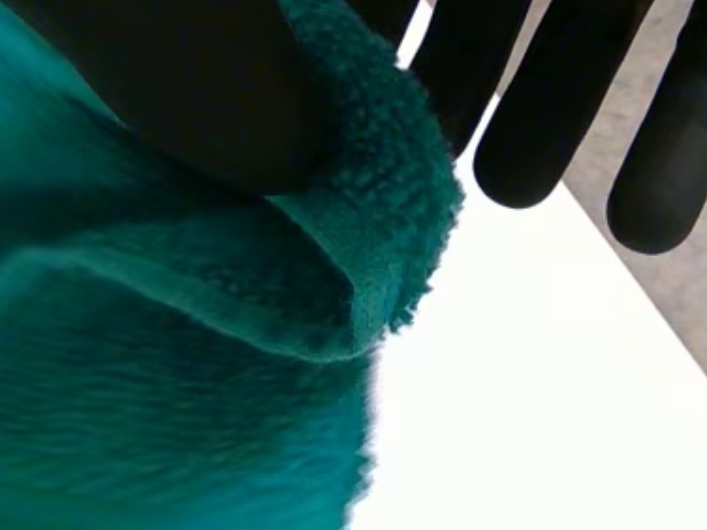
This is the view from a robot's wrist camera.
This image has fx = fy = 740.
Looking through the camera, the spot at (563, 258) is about 50.1 cm away.
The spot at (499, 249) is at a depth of 43.8 cm.
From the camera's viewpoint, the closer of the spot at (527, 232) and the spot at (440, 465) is the spot at (440, 465).
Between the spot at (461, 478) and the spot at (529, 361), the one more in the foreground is the spot at (461, 478).
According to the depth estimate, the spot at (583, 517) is 31.6 cm from the camera.
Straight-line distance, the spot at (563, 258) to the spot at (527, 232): 3.6 cm.
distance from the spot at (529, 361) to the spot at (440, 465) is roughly 11.3 cm
